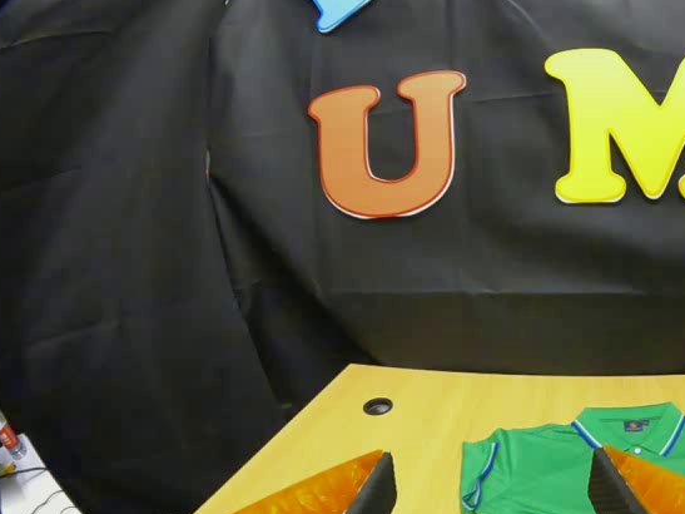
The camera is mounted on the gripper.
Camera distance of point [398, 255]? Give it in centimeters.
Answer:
73.1 centimeters.
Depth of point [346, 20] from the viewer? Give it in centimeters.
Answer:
75.4 centimeters.
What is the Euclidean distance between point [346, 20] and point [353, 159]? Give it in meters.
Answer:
0.378 meters.
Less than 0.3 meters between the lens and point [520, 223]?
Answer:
Nope.
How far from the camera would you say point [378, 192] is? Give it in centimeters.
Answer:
73.8 centimeters.
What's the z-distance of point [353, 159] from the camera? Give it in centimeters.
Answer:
76.4 centimeters.
